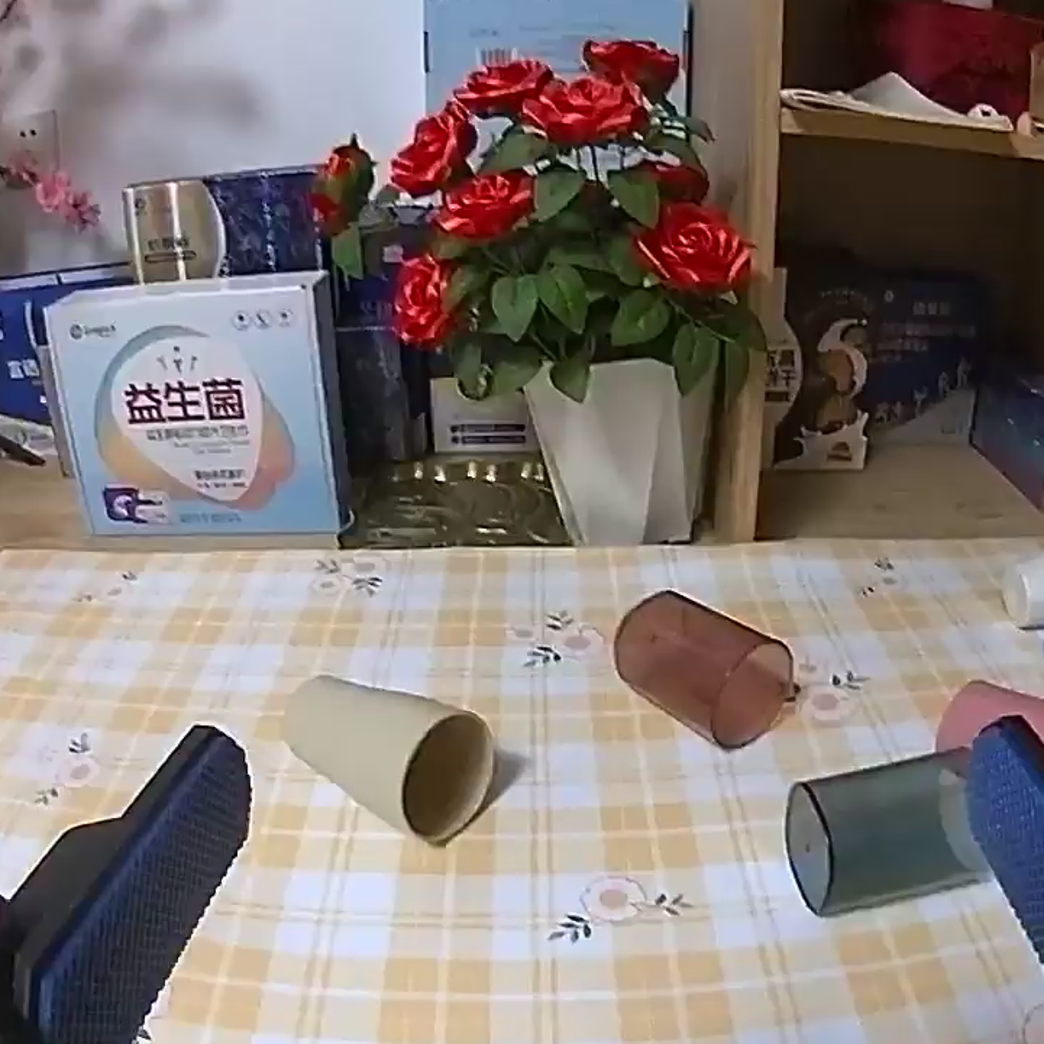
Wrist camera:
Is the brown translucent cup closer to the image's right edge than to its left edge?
Yes

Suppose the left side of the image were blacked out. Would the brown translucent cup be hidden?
No

